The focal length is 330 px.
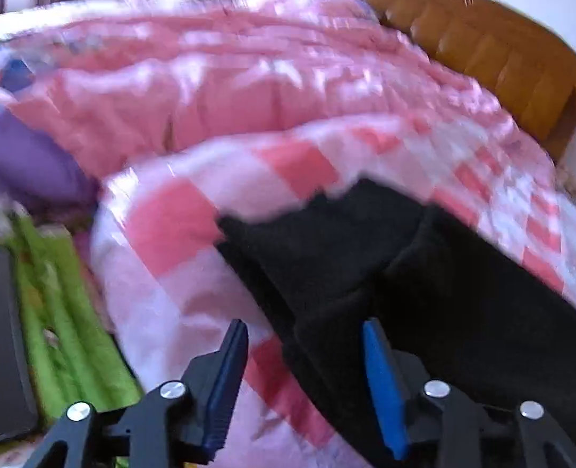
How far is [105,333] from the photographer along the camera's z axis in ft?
0.647

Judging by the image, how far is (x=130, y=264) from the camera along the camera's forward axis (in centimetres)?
16.5

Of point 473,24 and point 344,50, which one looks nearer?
point 344,50

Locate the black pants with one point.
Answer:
[441,291]

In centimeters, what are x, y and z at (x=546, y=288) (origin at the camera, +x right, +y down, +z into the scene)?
(19.8, 4.0, 19.2)

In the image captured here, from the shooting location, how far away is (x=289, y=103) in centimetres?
41.9

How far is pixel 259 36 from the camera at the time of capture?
2.462 feet

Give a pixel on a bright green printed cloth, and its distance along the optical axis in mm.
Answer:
(64,301), 203 mm

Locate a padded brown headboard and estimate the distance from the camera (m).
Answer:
(494, 52), 1.187 m

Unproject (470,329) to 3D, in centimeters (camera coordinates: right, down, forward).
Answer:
(10.8, 5.6, 16.7)

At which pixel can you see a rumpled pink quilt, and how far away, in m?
[255, 73], 0.411 m

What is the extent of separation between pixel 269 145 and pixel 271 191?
0.183ft

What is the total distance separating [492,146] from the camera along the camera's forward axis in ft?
1.511

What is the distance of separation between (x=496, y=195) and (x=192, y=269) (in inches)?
14.97

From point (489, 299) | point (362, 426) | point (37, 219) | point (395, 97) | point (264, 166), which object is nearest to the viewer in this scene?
point (362, 426)

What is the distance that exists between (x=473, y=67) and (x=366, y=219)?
1.598 meters

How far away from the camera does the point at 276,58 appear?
23.13 inches

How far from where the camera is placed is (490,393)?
0.132 metres

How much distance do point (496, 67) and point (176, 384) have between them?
1751 millimetres

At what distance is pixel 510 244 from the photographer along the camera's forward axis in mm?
271

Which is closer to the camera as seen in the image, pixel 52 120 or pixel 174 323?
pixel 174 323
